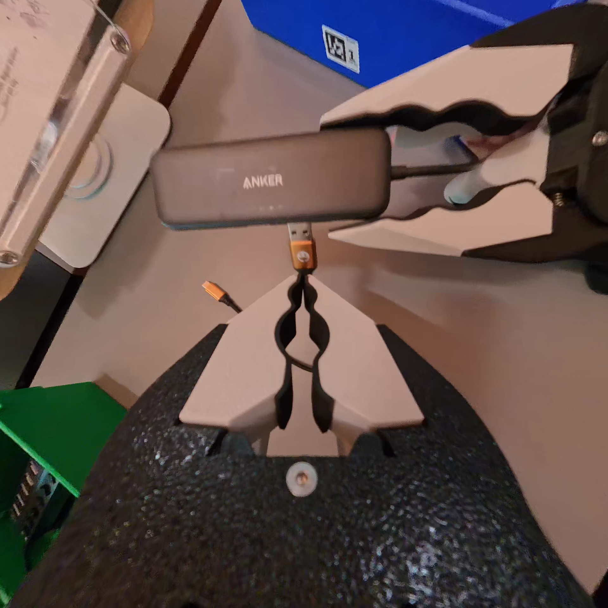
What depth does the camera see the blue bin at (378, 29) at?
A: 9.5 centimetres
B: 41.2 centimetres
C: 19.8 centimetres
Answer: C
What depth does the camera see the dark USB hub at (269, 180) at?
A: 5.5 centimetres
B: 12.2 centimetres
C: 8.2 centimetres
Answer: B
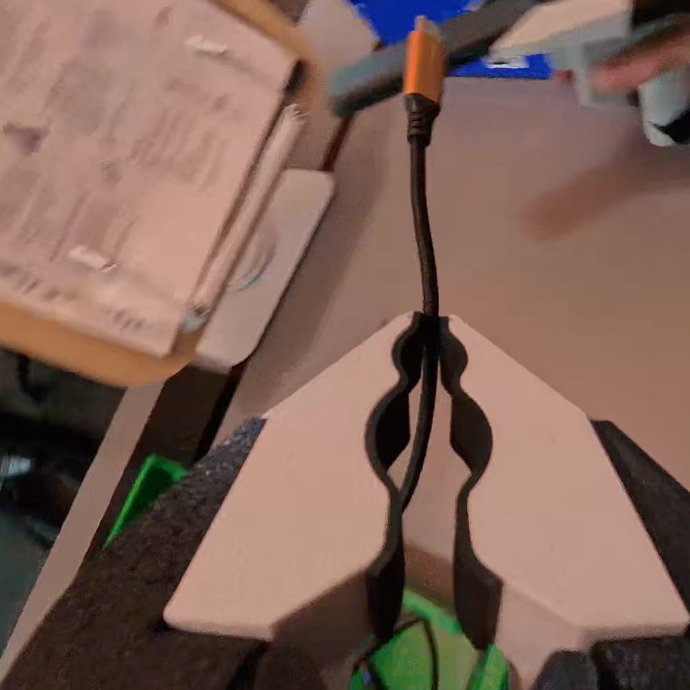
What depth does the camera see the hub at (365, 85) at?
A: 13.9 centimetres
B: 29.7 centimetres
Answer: B
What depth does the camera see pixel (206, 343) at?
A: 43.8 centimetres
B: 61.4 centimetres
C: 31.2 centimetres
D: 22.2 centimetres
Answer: B
